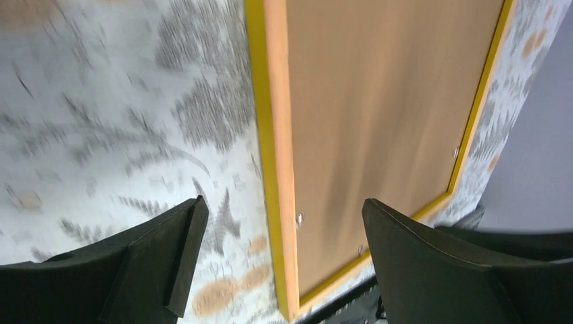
Query: Given point [402, 273] and point [237, 295], return the one closer to the camera.
Result: Point [402, 273]
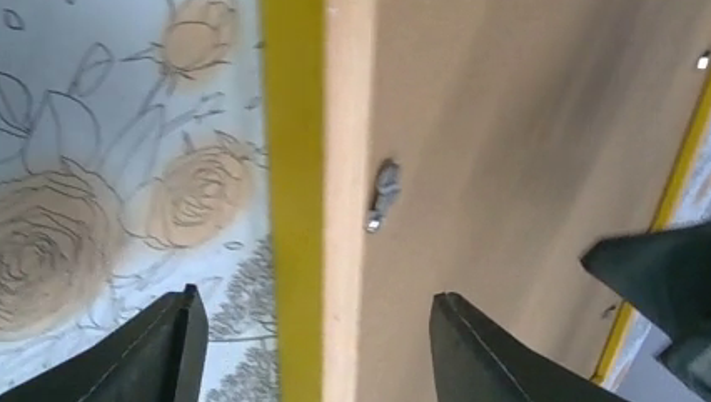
Query: Given point [54, 236] and point [341, 311], return the one closer to the camera.
Result: Point [54, 236]
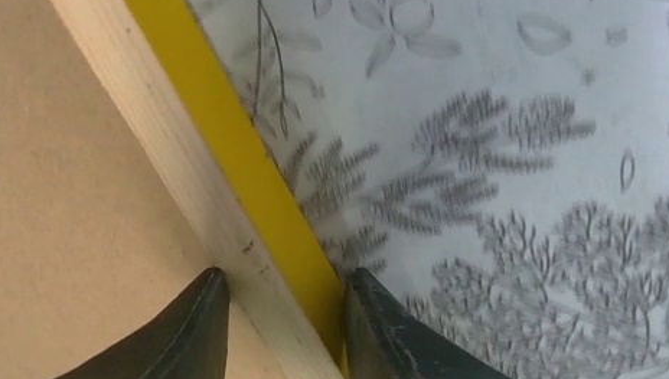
Query: Given point [342, 237] and point [666, 218], return the one closer to the camera.
Result: Point [666, 218]
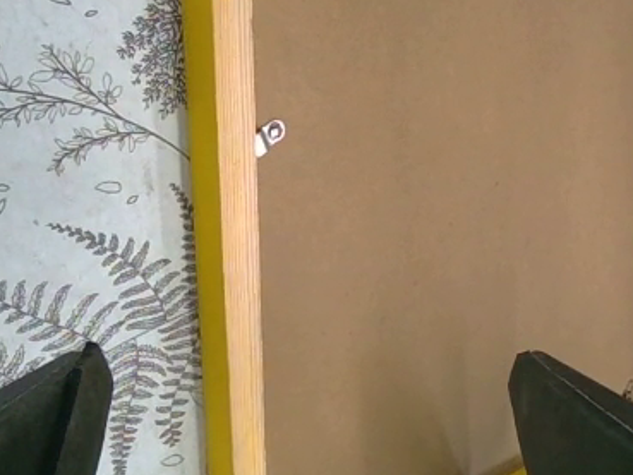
Query: Given point [21, 223] and point [441, 158], return the one closer to the camera.
Result: Point [21, 223]
